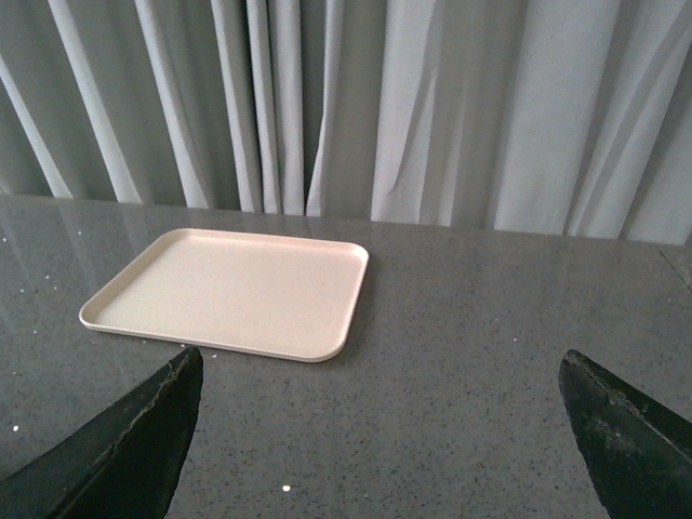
> What's the depth of the surface at (30, 249) in this frame?
A: 24.1 inches B: 34.3 inches C: 17.0 inches
A: 24.1 inches
> Tell me: the surface at (279, 25) or the surface at (614, 343), which is nearer the camera?
A: the surface at (279, 25) B: the surface at (614, 343)
B: the surface at (614, 343)
> i need the depth for the surface at (524, 468)
A: 22.0 inches B: 13.0 inches
B: 13.0 inches
> quick check: the surface at (176, 65) or the surface at (400, 418) closer to cam?
A: the surface at (400, 418) B: the surface at (176, 65)
A: the surface at (400, 418)
> how far away is the surface at (400, 418) from the surface at (279, 25)
A: 8.5 inches B: 19.2 inches C: 28.9 inches D: 12.8 inches
B: 19.2 inches
